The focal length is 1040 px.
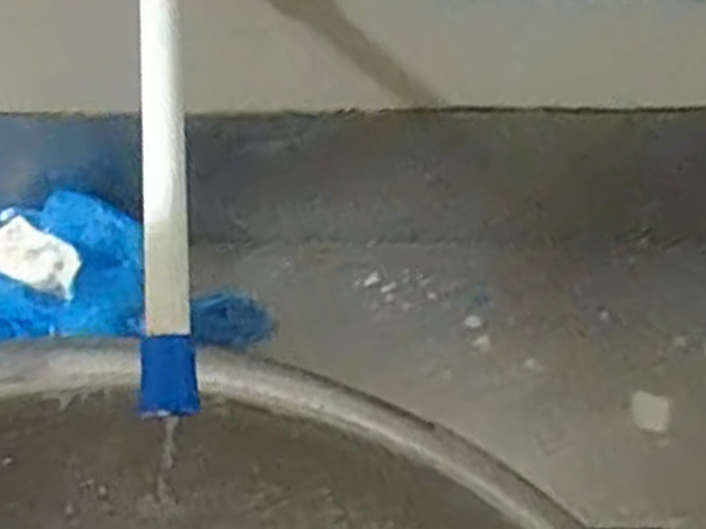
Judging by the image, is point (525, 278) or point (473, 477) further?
point (525, 278)

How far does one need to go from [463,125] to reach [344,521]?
0.913 feet

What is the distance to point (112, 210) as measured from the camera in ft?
2.37

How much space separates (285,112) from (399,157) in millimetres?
99

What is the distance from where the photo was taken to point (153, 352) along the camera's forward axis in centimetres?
46.6

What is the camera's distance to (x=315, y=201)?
78.3cm

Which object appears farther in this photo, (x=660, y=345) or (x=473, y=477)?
(x=660, y=345)

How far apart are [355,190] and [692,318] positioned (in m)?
0.28

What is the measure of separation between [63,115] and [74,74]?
41 millimetres

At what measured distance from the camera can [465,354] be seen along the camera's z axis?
814 millimetres

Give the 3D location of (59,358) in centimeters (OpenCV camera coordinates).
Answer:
(-16.4, 5.3, 57.1)

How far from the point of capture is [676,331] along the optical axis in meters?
0.85

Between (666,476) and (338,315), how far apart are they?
25.9 cm

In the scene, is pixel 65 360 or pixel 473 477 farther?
pixel 473 477

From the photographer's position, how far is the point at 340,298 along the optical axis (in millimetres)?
835

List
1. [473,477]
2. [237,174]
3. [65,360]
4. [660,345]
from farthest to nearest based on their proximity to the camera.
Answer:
[660,345] > [237,174] > [473,477] > [65,360]

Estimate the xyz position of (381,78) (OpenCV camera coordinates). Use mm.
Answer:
(18, -122, 681)

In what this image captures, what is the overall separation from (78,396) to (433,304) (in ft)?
1.10

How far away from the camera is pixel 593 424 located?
2.644 feet

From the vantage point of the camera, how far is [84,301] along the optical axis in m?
0.72

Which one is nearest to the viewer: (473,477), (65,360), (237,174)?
(65,360)

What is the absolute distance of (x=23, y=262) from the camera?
0.73 metres

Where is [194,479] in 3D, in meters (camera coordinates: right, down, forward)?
(-0.104, 0.139, 0.680)
